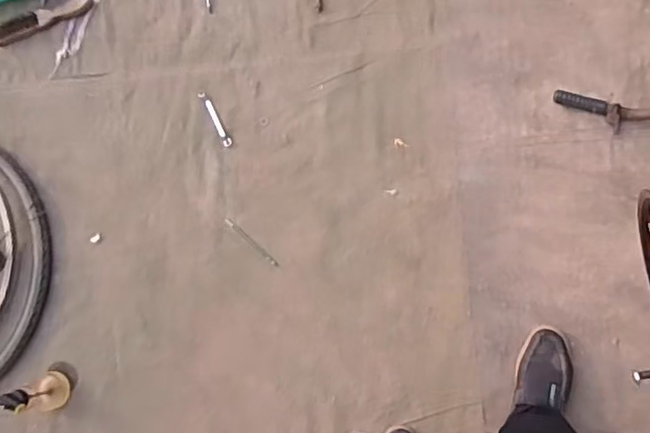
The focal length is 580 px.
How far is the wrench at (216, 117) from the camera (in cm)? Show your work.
Edge pixels: (201, 92), (230, 147)
Real size across the line of sight ≈ 13.9 cm
Size in the image = √((230 - 201)² + (147 - 92)²) = 62 px
Distance from the camera = focal length · real size / size in the image = 580 · 13.9 / 62 = 130.0 cm
